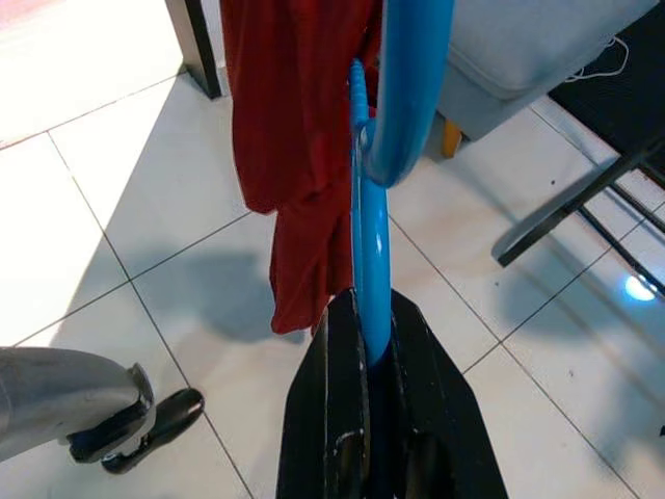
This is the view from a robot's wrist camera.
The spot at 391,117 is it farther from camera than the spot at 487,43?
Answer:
no
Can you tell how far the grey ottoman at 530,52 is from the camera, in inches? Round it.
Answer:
28 in
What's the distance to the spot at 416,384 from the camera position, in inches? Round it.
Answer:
3 in
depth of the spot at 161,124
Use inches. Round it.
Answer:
42 in
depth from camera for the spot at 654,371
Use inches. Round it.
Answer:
34 in
